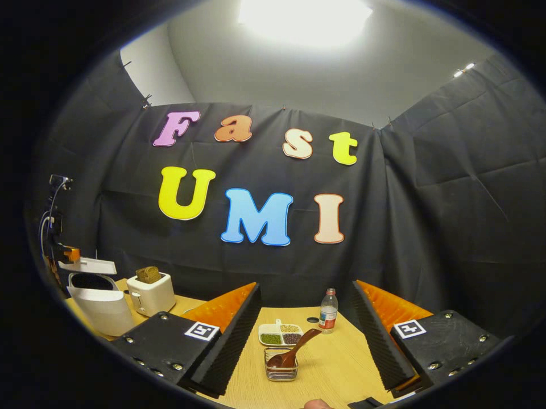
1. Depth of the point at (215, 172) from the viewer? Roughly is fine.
Close to 38 inches.
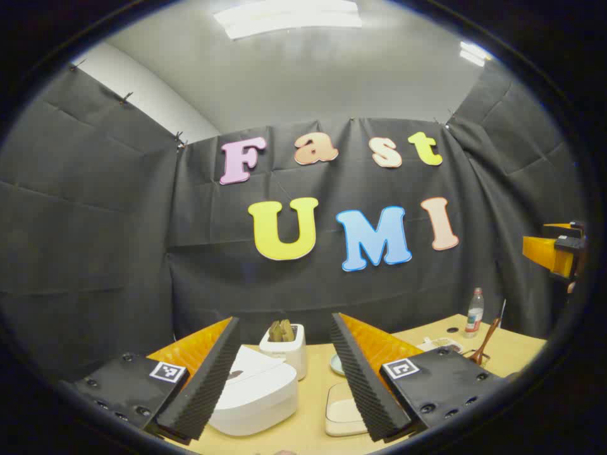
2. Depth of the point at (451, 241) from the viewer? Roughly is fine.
Close to 32 inches.
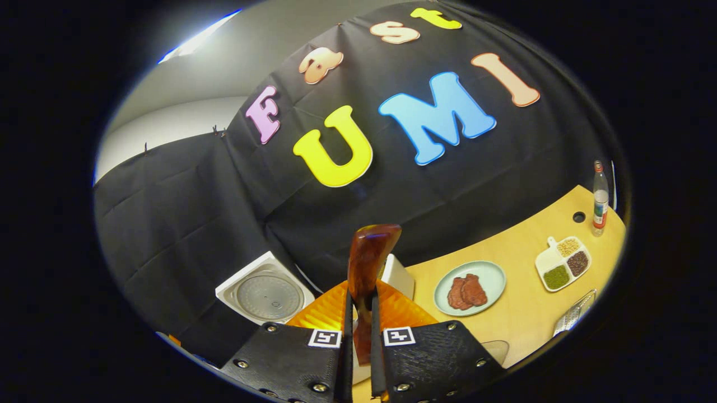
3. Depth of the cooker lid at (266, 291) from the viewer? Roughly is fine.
Close to 16 inches.
